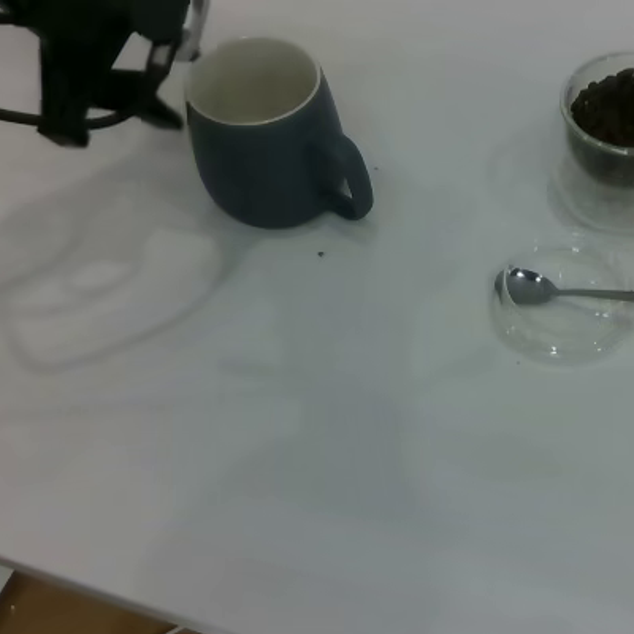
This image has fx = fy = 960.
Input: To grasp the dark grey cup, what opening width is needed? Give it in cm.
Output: I'd put it at 9.4 cm.
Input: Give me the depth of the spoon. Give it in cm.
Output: Roughly 58.0 cm from the viewpoint.
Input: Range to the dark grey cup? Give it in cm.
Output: It's roughly 55.3 cm from the lens.
